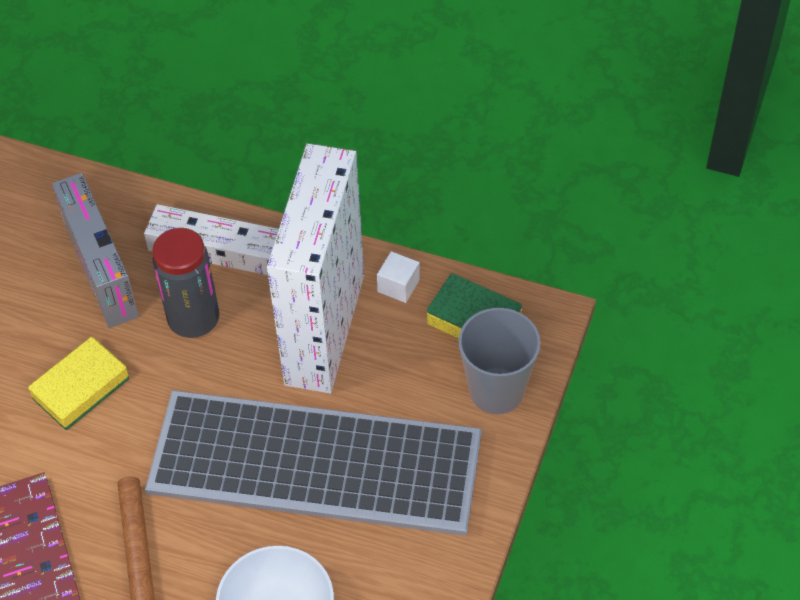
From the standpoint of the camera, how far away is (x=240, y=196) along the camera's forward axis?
3074 mm

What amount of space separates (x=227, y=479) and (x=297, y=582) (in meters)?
0.145

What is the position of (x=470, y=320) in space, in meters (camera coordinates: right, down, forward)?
(0.078, 0.023, 1.834)

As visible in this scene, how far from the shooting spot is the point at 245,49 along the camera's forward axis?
10.773 ft

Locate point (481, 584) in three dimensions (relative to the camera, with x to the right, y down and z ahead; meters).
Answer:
(0.087, 0.304, 1.767)

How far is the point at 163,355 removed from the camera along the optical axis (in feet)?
6.363

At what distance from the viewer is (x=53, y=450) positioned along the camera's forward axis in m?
1.870

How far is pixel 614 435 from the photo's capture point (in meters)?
2.770

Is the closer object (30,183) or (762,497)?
(30,183)

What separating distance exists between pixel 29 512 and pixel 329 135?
1.476 meters

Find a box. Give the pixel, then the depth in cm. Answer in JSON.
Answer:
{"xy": [317, 267], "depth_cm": 171.6}

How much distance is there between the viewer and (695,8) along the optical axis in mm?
3323

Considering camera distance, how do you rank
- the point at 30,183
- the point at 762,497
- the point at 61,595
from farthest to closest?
the point at 762,497
the point at 30,183
the point at 61,595

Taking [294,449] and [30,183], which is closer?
[294,449]

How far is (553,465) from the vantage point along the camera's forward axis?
8.989 feet

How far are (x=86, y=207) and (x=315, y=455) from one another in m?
0.411

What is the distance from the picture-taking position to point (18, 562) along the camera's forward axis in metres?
1.775

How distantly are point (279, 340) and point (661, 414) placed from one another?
112.7cm

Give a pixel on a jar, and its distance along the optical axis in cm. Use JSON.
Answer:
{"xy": [185, 282], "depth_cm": 185.4}
